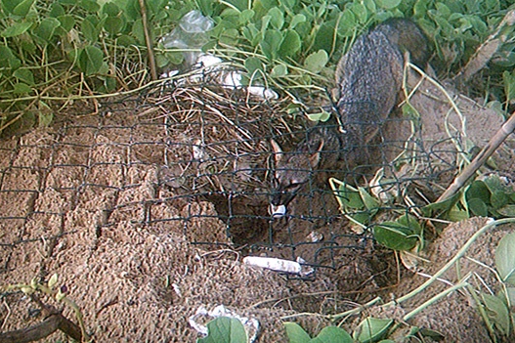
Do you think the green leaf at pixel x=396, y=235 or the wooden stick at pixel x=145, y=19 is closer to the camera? The green leaf.
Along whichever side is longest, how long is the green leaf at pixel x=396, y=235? 0.09 m.
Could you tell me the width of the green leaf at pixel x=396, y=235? 0.06 m.
